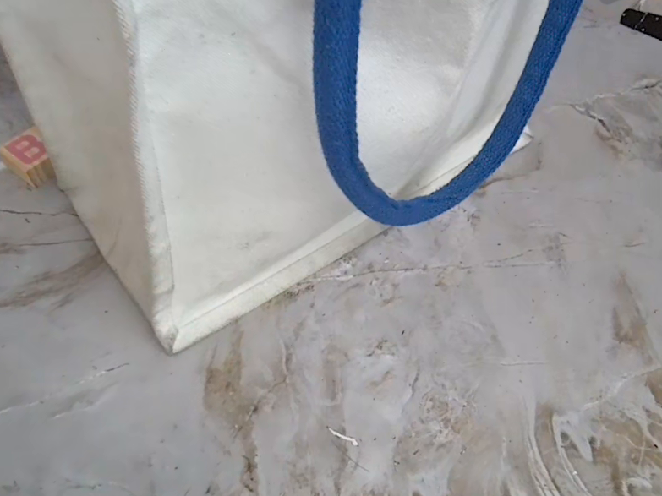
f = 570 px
Q1. Depth reading at the small wooden letter block located at (27, 158) (centimeters)? Number only.
A1. 40

Q2. So how far away from us is the point at (161, 147) in this picture (centimeters)? Number only.
A2. 26

Q3. With the point at (175, 293) as zero, what's the depth of the point at (582, 266) (centimeters)? Number only.
A3. 7

Q4. Is the point at (578, 378) nearer to the camera than the point at (418, 249), or the other way round?
A4. point at (578, 378)

